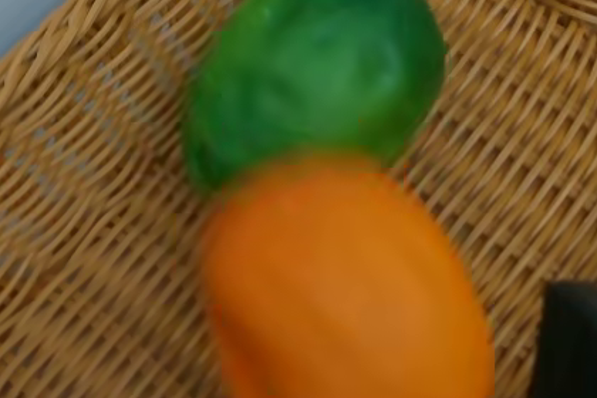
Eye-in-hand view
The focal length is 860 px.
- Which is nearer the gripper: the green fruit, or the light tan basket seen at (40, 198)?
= green fruit
